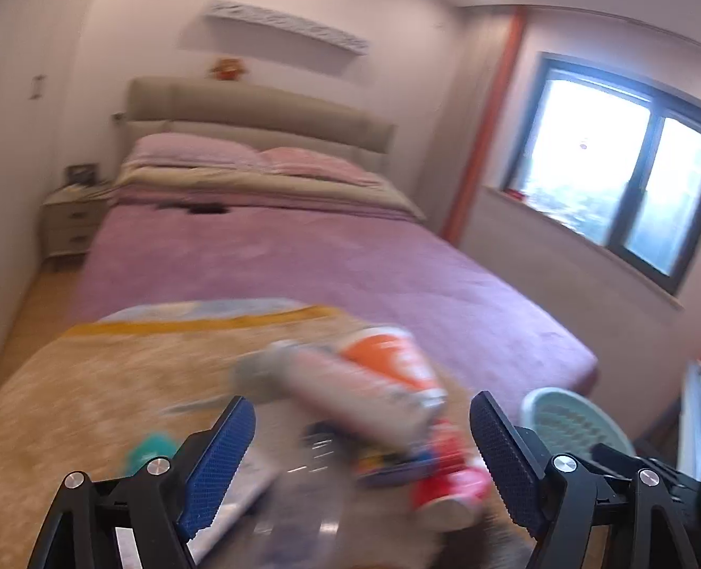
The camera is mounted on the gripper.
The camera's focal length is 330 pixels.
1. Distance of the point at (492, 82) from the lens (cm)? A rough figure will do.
196 centimetres or so.
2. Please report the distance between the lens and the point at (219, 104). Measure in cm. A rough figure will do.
Roughly 164 centimetres.
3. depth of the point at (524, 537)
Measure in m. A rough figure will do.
It's roughly 0.20 metres from the lens.
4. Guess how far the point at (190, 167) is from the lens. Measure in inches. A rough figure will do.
52 inches or so.
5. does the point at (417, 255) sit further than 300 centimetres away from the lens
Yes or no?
no
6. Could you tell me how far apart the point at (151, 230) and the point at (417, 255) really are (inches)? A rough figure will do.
Looks like 43 inches.
